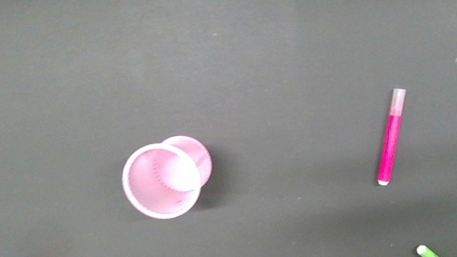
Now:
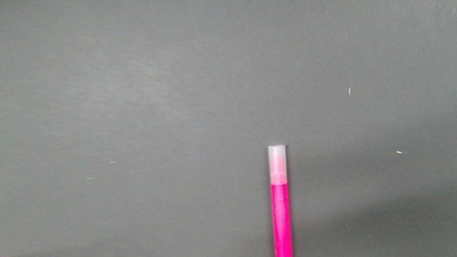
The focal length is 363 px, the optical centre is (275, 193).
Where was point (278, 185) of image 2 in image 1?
[395, 116]
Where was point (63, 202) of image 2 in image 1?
[244, 104]
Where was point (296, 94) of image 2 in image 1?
[420, 55]
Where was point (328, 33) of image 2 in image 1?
[453, 16]
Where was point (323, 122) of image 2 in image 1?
[434, 78]
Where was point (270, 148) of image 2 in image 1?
[396, 90]
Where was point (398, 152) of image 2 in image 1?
out of view
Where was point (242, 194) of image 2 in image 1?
[367, 119]
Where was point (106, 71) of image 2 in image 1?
[297, 16]
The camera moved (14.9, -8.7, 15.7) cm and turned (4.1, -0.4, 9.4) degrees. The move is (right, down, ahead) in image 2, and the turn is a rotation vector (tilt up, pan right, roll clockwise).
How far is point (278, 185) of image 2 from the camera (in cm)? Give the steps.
In image 1: (395, 116)
Lens distortion: small
Corrected for the turn = (395, 116) rotated by (-4.1, 0.4, -9.4) degrees = (384, 124)
Parallax in x = 384 − 278 = 106 px
Pixels from centre = 384 − 275 = 109 px
Depth = (focal length × move right − pixels from centre × move ahead) ÷ parallax = (363 × 14.9 − 109 × 15.7) ÷ 106 = (5408.7 − 1711.3) ÷ 106 = 3697.4 ÷ 106 = 34.9 cm
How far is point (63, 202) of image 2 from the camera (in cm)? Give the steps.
In image 1: (244, 104)
Lens distortion: small
Corrected for the turn = (244, 104) rotated by (-4.1, 0.4, -9.4) degrees = (235, 137)
Parallax in x = 235 − 63 = 172 px
Pixels from centre = 235 − 275 = -40 px
Depth = (focal length × move right − pixels from centre × move ahead) ÷ parallax = (363 × 14.9 − (-40) × 15.7) ÷ 172 = (5408.7 − (-628)) ÷ 172 = 6036.7 ÷ 172 = 35.1 cm
